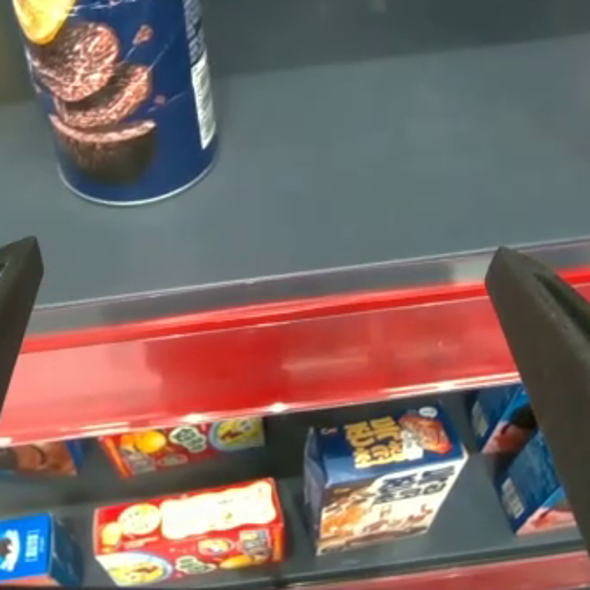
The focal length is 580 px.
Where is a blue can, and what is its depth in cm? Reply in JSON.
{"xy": [111, 28], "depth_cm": 17.1}
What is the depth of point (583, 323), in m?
0.099
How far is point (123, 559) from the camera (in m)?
0.455
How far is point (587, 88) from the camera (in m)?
0.246
